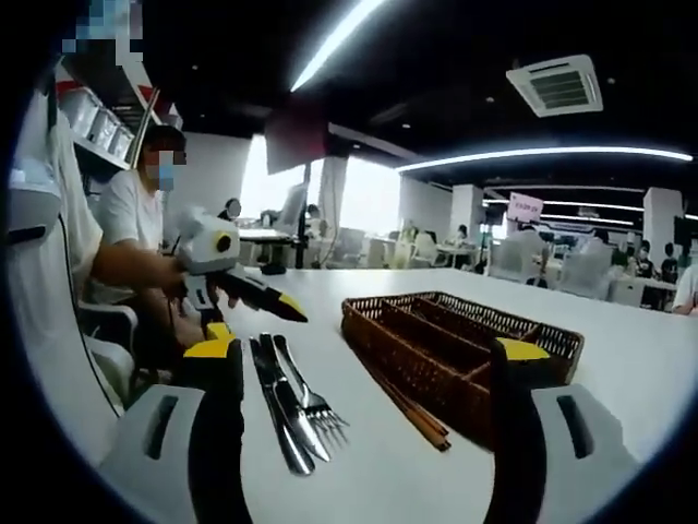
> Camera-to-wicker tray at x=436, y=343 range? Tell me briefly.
About 0.29 metres from the camera.
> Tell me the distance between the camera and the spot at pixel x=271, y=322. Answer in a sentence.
I'd estimate 0.36 metres.
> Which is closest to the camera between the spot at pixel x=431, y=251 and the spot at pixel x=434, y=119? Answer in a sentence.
Pretty sure it's the spot at pixel x=434, y=119.
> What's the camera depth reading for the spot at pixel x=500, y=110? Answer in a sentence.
It's about 2.05 metres away.
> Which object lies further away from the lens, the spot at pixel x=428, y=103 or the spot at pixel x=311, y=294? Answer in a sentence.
The spot at pixel x=428, y=103 is more distant.
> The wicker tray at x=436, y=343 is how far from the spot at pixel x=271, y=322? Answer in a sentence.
My estimate is 0.27 metres.
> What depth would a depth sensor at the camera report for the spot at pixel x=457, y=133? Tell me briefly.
Around 2.97 metres.
